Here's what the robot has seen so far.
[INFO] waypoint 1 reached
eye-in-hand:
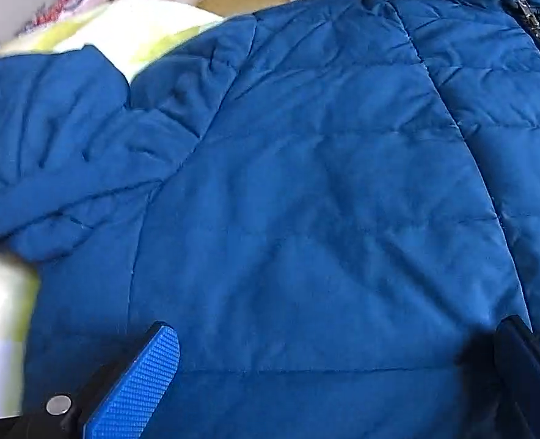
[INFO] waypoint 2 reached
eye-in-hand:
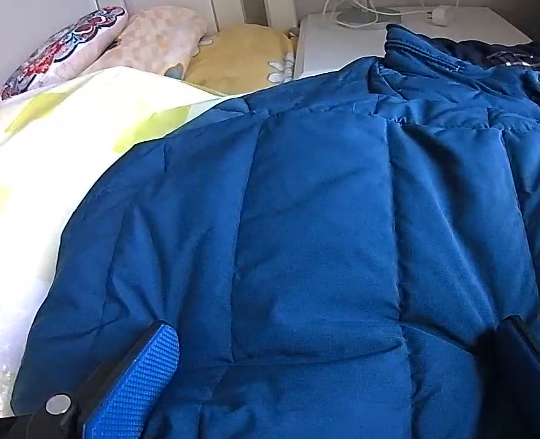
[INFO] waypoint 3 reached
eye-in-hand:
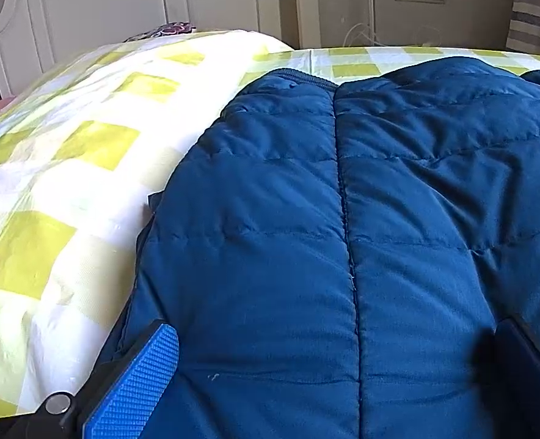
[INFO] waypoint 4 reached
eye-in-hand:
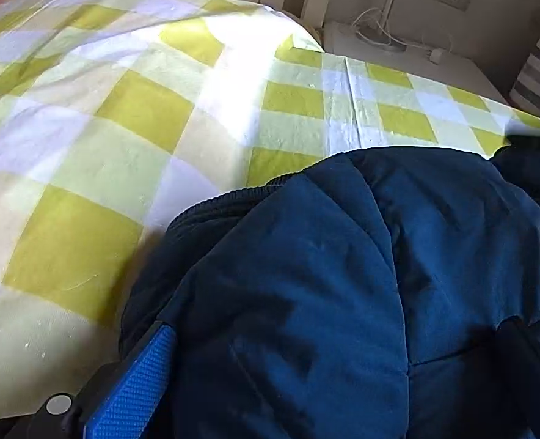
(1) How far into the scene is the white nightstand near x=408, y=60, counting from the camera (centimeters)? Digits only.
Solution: 89.2
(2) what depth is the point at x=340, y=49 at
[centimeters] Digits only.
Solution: 85.5
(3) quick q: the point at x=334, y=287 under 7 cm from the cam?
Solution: no
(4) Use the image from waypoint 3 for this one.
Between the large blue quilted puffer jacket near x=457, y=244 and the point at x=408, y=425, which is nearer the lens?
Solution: point at x=408, y=425
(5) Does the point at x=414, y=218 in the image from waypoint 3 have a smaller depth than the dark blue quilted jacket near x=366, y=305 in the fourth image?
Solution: no
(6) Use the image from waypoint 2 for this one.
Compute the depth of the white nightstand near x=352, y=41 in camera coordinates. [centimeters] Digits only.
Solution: 69.3
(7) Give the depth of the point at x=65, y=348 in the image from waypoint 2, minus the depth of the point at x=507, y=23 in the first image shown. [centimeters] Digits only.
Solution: -8.1
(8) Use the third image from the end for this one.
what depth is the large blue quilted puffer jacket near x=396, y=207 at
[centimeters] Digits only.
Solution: 12.0
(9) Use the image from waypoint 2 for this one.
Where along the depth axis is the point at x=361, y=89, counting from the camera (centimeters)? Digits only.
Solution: 21.8
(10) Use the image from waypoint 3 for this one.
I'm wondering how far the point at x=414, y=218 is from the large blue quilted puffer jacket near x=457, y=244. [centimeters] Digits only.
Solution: 1.8
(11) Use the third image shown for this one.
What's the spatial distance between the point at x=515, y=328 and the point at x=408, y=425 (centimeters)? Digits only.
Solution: 4.0
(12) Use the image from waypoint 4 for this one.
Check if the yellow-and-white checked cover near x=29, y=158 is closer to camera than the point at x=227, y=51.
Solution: yes
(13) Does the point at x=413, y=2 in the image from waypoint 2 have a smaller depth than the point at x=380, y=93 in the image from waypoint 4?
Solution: no
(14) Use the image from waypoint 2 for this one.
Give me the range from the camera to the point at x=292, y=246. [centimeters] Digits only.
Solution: 11.7
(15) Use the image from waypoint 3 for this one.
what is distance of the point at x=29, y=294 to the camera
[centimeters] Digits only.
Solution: 14.6
